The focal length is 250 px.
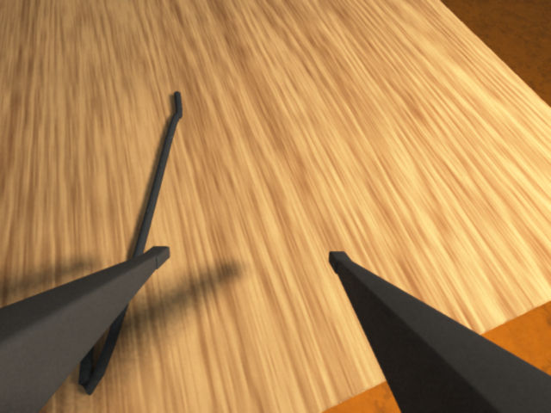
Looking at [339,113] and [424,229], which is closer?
[424,229]

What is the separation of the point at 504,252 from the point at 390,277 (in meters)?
0.111

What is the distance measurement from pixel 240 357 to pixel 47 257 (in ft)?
0.531

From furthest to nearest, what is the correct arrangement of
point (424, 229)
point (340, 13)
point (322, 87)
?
point (340, 13)
point (322, 87)
point (424, 229)

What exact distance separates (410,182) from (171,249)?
0.226 metres

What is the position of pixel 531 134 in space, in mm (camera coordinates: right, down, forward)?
(292, -82, 288)

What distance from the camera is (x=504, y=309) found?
20.1cm

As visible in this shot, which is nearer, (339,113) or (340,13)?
(339,113)

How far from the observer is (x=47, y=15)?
30.8 cm

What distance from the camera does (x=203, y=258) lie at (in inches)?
7.83

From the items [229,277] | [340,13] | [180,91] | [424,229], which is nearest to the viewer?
[229,277]

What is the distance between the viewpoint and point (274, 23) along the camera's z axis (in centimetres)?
33.8

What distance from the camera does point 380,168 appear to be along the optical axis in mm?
251

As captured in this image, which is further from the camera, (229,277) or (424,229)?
(424,229)

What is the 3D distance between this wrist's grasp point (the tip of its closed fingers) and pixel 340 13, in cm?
38.6

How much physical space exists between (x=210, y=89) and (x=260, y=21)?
14.3cm

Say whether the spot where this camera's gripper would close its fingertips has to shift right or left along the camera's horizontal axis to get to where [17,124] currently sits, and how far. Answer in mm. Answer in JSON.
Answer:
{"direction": "left", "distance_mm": 228}

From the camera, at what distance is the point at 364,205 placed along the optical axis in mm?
231

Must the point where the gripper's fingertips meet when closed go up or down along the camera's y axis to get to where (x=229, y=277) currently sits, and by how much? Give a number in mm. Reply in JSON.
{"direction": "down", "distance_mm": 26}

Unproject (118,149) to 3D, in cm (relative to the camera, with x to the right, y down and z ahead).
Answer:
(-14.6, -5.3, 23.5)

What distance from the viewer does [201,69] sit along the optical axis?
29.0 centimetres

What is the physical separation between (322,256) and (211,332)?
0.101m

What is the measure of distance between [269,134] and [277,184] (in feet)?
0.193

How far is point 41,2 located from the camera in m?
0.318

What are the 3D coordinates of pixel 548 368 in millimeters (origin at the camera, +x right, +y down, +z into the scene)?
(906, 538, 837)

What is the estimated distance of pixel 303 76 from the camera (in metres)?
0.299

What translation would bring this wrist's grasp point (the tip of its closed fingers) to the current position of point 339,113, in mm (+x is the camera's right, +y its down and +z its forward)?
(86, -132, 126)
